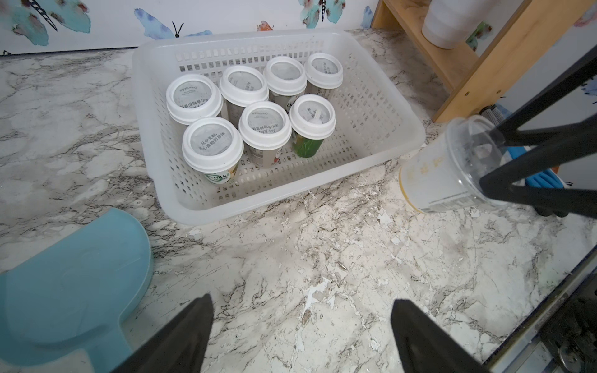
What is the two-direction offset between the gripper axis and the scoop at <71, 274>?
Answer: In the gripper's frame, pointing the fingers straight at the scoop at <71, 274> calls for a shift of 26.6 centimeters left and 10.2 centimeters down.
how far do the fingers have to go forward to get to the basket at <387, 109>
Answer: About 27.8 centimeters, forward only.
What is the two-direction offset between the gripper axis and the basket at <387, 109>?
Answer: Move the gripper 13.4 centimeters right and 4.7 centimeters up.
